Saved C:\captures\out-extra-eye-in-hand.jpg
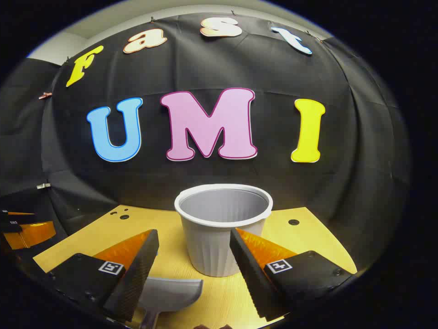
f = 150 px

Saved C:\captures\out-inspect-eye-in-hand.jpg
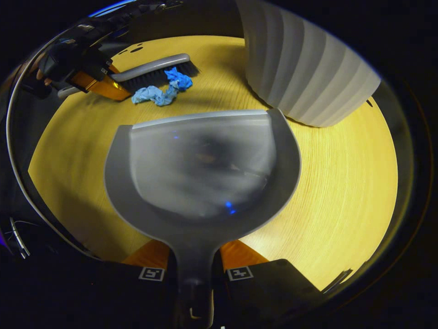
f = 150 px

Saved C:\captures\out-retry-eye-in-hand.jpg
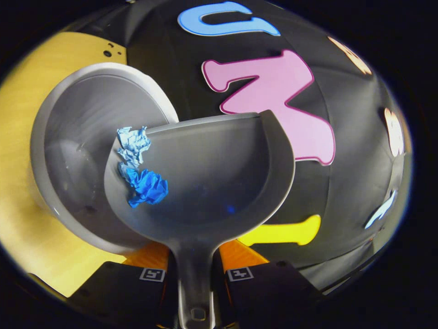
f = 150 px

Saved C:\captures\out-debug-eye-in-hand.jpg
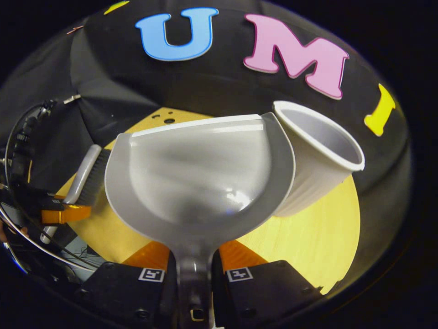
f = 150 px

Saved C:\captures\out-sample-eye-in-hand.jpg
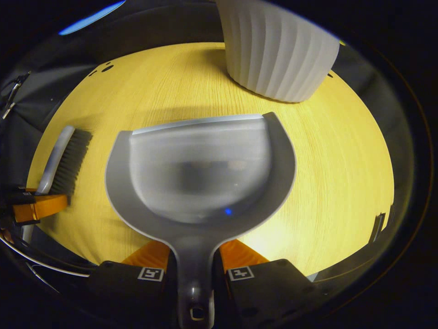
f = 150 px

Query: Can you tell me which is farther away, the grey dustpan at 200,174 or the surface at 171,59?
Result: The surface at 171,59
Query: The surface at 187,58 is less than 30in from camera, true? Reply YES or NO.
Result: YES
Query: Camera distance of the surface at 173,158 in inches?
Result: About 6.3in
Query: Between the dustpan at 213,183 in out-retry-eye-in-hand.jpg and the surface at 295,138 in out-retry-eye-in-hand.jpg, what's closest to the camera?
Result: The dustpan at 213,183 in out-retry-eye-in-hand.jpg
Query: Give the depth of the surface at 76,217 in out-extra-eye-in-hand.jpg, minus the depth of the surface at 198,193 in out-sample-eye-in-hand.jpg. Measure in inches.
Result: 16.1in
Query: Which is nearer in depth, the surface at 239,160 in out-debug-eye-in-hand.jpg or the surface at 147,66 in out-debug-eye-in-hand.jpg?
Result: The surface at 239,160 in out-debug-eye-in-hand.jpg
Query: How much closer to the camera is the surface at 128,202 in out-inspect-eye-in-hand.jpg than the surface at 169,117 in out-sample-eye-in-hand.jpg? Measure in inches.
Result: 3.3in
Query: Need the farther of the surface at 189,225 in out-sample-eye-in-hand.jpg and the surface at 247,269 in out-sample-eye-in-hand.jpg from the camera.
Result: The surface at 189,225 in out-sample-eye-in-hand.jpg
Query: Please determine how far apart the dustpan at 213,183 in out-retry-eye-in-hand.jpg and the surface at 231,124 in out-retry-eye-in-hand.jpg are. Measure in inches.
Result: About 3.3in
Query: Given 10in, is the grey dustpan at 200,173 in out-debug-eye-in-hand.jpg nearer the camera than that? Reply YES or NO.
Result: YES
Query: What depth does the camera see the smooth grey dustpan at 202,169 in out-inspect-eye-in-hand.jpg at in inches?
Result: About 5.9in
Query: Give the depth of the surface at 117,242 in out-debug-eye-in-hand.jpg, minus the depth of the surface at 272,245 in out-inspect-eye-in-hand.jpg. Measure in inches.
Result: 3.9in
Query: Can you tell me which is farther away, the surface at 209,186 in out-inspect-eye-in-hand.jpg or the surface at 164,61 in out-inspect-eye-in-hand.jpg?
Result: The surface at 164,61 in out-inspect-eye-in-hand.jpg
